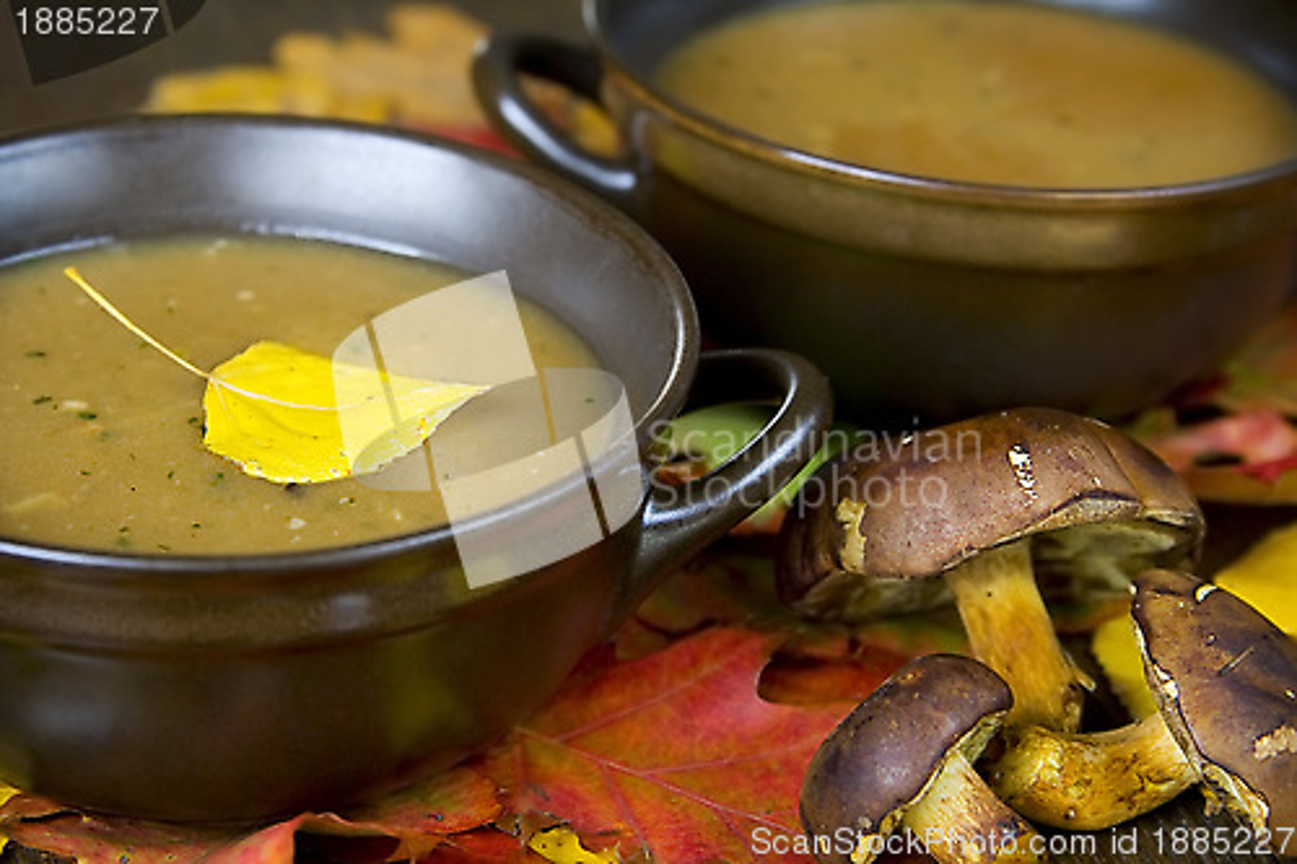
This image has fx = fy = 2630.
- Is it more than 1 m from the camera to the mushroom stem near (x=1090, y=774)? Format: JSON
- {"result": false}
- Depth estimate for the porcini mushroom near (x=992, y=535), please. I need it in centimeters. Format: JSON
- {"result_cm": 43.3}
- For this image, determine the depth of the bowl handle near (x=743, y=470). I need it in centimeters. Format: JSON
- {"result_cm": 43.2}
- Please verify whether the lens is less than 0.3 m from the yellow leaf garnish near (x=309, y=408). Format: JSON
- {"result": false}
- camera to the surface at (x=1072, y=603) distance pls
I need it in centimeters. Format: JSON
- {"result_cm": 48.5}
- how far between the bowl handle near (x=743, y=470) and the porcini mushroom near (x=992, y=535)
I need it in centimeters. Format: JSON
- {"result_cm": 4.2}
